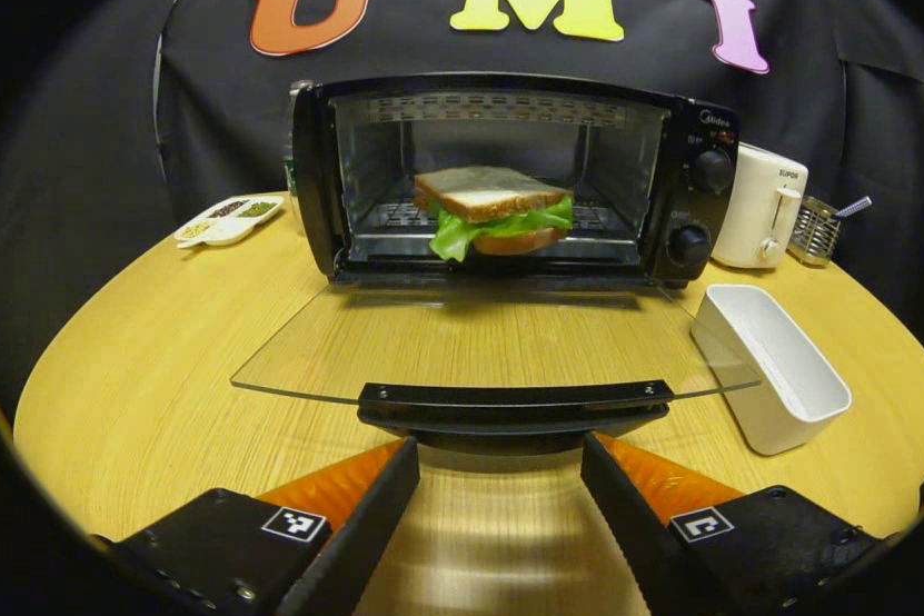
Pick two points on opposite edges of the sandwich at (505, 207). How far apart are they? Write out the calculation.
Actual size ≈ 10.8 cm
Opposite edges: (435, 216), (571, 200)
Size in the image = sqrt((571 - 435)^2 + (216 - 200)^2) = 137 px
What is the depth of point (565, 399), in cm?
13.9
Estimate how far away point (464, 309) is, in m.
0.270
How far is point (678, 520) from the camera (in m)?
0.067
